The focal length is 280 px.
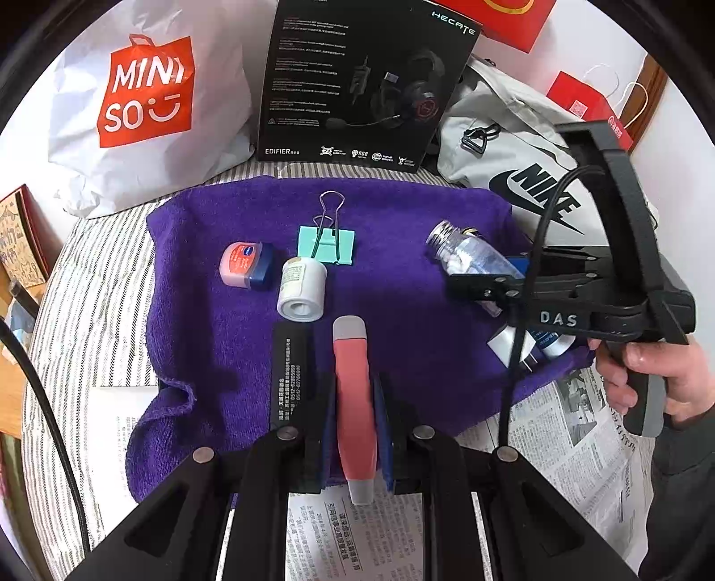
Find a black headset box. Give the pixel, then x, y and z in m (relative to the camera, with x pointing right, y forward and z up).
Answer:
[362, 81], at (0.009, 0.211, 0.238)

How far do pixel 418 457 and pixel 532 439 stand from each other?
0.171 metres

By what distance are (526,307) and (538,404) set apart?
0.422ft

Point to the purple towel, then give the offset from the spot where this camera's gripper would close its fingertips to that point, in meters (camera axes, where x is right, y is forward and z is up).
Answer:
(402, 268), offset (0.041, 0.093, 0.069)

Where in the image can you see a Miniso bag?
(148,103)

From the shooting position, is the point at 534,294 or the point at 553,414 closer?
the point at 534,294

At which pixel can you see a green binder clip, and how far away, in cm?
[329,244], 20.1 cm

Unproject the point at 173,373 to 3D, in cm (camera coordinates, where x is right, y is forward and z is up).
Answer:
(-8.7, 11.0, -3.0)

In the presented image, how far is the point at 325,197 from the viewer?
22.2 cm

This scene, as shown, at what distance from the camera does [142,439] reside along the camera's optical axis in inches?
3.37

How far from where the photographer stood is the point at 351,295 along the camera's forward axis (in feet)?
0.647

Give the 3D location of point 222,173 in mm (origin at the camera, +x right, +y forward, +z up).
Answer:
(-145, 252, 151)

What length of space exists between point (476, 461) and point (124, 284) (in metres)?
0.250

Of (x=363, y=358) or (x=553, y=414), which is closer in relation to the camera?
(x=363, y=358)

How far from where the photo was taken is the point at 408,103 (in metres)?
0.242

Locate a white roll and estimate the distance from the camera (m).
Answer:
(302, 291), 0.157 m

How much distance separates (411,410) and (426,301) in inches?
5.14

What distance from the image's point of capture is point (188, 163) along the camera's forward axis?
7.64 inches

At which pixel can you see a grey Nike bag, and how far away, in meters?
[527, 170], 0.260 meters

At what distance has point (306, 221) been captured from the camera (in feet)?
0.733

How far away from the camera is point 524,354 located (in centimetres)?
17.7

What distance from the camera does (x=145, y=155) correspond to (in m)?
0.153

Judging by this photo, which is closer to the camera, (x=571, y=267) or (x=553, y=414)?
(x=571, y=267)
